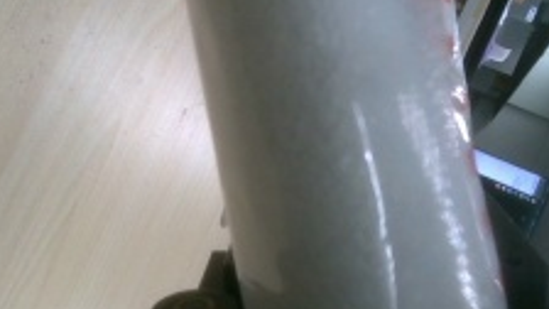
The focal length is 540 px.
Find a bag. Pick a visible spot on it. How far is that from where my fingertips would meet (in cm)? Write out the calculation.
Where the fingertips would meet: pixel (355, 217), depth ≈ 11.2 cm
Bag: pixel (346, 160), depth ≈ 6.5 cm
Ahead = object depth - fingertip depth = 6.5 - 11.2 = -4.7 cm
Right of the fingertips ≈ -0.5 cm
Down from the fingertips ≈ -1.0 cm
Straight-line distance = sqrt(ahead^2 + right^2 + down^2) = sqrt((-4.7)^2 + (-0.5)^2 + (-1.0)^2) = 4.8 cm
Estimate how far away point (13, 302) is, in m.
0.278
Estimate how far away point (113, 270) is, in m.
0.375
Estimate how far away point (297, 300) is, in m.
0.068
